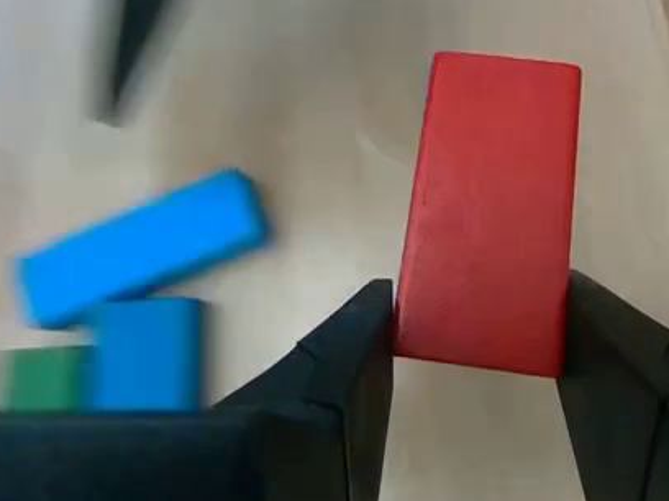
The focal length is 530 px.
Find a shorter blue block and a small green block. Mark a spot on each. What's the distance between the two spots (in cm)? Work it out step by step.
Shorter blue block: pixel (143, 356), depth ≈ 15.6 cm
Small green block: pixel (41, 377), depth ≈ 15.6 cm
Difference in the image plane ≈ 3.1 cm
Depth difference = 15.6 - 15.6 = 0.0 cm
Distance = √(difference in the image plane² + depth difference²) = √(3.1² + 0.0²) = 3.1 cm
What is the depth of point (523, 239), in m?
0.091
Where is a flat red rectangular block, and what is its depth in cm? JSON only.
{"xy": [486, 208], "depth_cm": 9.2}
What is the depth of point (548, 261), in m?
0.090
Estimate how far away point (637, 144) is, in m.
0.179
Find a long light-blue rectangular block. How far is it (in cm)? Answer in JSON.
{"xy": [138, 248], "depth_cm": 16.6}
